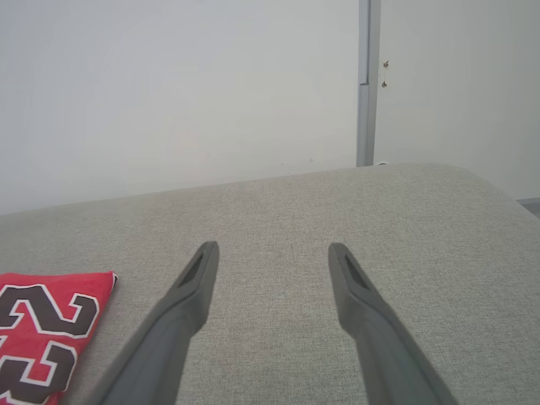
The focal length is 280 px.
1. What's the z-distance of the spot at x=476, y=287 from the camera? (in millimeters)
Approx. 226 mm.
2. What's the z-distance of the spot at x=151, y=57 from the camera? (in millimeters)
Approx. 507 mm.
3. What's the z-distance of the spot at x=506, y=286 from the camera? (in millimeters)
Approx. 224 mm.
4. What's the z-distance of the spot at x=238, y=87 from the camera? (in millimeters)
Approx. 541 mm.
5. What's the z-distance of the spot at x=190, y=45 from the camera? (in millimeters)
Approx. 500 mm.
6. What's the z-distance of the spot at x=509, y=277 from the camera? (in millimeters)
Approx. 231 mm.
